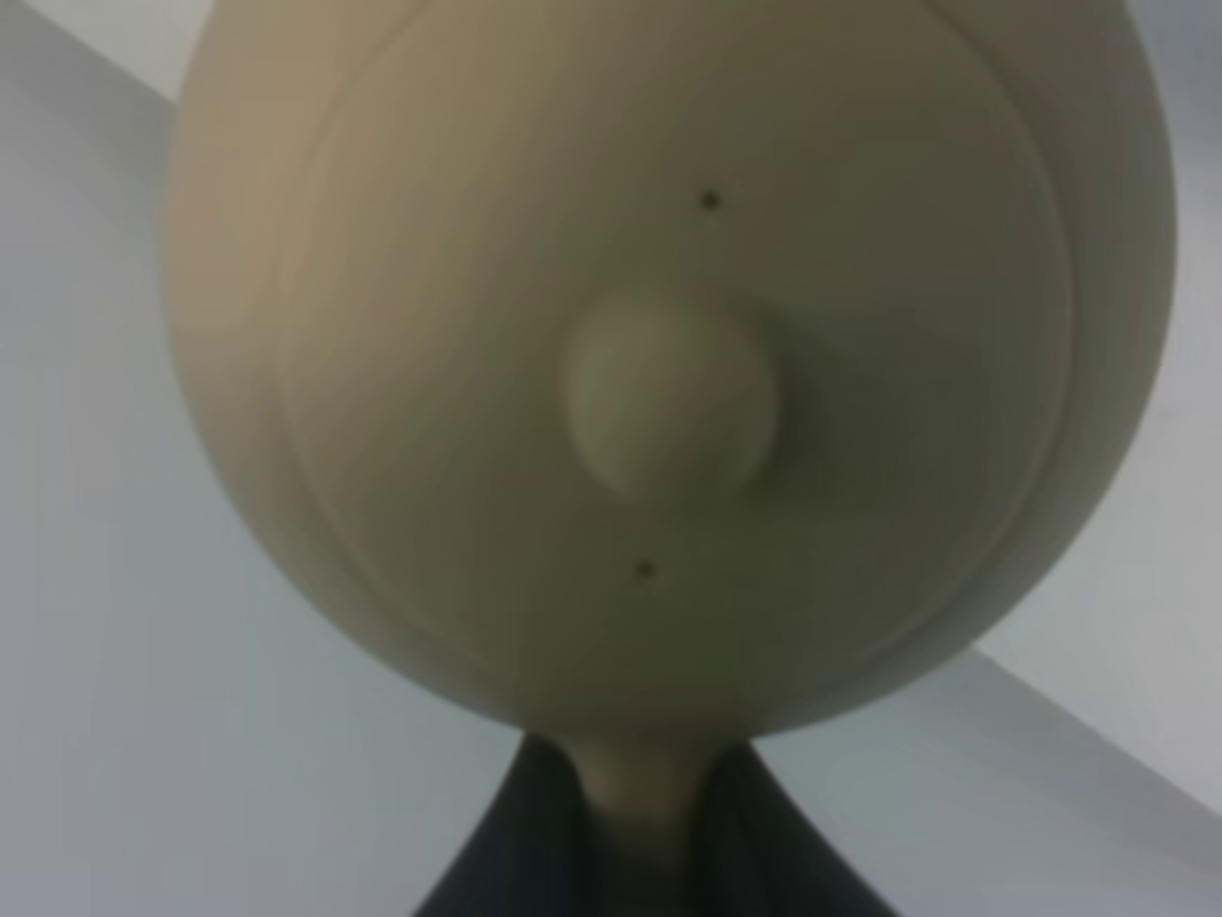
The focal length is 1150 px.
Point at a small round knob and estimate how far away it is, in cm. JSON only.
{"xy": [673, 396], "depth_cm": 8.7}
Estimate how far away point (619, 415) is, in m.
0.088
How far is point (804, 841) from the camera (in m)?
0.094
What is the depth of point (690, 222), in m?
0.083
